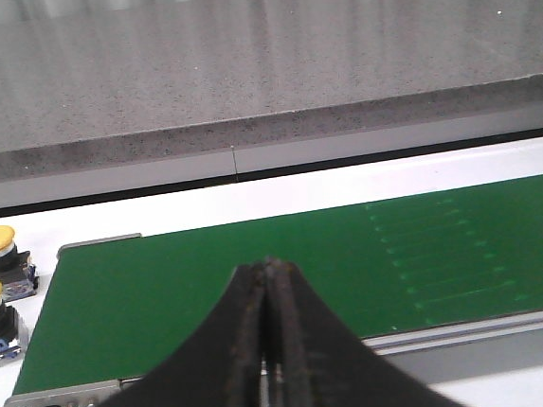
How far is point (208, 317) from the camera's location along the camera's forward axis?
87 millimetres

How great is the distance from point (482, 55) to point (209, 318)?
672 mm

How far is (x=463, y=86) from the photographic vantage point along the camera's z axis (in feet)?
1.885

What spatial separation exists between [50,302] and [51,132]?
0.879ft

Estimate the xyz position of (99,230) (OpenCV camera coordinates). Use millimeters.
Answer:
(-209, 33, 562)

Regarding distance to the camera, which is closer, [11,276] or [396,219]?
[396,219]

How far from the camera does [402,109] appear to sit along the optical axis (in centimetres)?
58.2

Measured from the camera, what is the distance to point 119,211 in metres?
0.590

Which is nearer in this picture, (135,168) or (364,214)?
(364,214)

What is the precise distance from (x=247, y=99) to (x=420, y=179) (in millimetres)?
242

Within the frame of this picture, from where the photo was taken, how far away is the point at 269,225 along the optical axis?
43.8cm

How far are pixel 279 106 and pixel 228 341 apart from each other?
0.521 m

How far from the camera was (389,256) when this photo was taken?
1.290 ft

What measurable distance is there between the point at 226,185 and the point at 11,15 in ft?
2.522

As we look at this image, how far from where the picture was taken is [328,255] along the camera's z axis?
40.1cm

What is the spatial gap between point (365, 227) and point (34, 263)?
37.0cm

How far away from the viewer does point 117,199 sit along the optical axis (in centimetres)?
61.6

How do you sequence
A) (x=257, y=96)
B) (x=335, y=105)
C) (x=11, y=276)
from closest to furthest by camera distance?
(x=11, y=276), (x=335, y=105), (x=257, y=96)

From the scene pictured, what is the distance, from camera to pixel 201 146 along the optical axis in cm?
57.9

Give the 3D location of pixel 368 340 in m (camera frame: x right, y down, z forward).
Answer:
(0.068, 0.096, 0.334)

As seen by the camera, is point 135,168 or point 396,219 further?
point 135,168

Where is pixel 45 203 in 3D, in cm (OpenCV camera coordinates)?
(-29.7, 0.0, 60.7)

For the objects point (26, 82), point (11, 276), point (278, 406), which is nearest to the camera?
point (278, 406)
